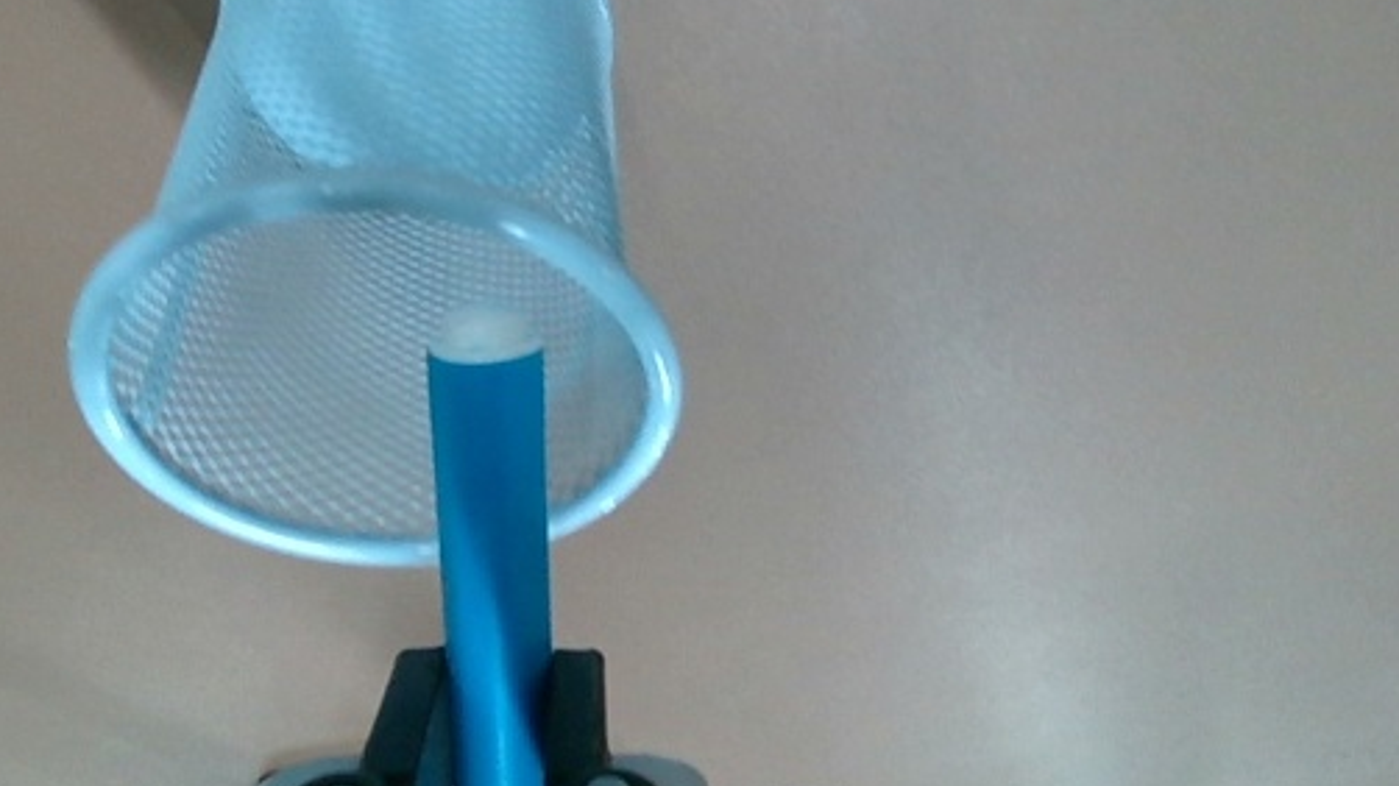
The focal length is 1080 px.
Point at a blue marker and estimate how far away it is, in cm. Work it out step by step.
Location: (494, 589)
Opposite edges: (447, 646), (550, 643)
Size in the image = √((550 − 447)² + (646 − 643)²) = 103 px
True size ≈ 1.3 cm
Distance = focal length × true size / size in the image = 1080 × 1.3 / 103 = 13.6 cm
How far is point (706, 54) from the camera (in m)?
0.226
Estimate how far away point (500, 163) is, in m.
0.143
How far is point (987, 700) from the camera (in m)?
0.457
